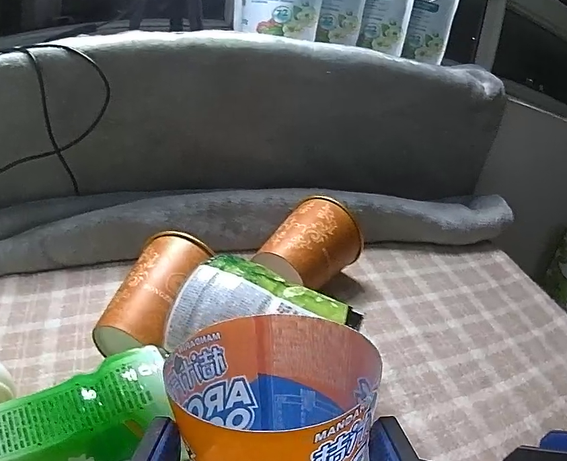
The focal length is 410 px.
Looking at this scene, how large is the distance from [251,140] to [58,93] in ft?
0.622

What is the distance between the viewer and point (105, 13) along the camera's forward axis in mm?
952

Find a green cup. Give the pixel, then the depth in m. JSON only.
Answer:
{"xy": [61, 436], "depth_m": 0.152}

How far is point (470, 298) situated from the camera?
15.23 inches

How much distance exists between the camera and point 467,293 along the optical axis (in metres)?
0.394

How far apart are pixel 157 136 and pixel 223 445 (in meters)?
0.328

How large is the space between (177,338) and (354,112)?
309 millimetres

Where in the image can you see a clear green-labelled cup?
(256, 301)

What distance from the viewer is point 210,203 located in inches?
15.11

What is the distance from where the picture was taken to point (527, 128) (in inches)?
20.12

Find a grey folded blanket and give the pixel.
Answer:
[144, 229]

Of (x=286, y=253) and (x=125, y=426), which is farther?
(x=286, y=253)

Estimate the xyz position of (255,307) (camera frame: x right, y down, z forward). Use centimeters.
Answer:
(-1.4, 4.0, 21.3)

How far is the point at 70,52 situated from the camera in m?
0.307

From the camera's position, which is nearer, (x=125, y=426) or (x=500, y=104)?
(x=125, y=426)

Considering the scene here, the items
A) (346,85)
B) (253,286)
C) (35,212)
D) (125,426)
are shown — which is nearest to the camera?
(125,426)

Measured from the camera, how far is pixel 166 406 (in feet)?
0.567

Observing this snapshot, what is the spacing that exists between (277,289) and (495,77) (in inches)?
17.42

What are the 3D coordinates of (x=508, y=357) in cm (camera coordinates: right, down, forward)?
(20.1, 10.3, 31.6)

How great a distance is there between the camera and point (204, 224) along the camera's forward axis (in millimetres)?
381

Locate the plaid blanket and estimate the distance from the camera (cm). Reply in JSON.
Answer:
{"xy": [485, 382], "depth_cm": 28.5}
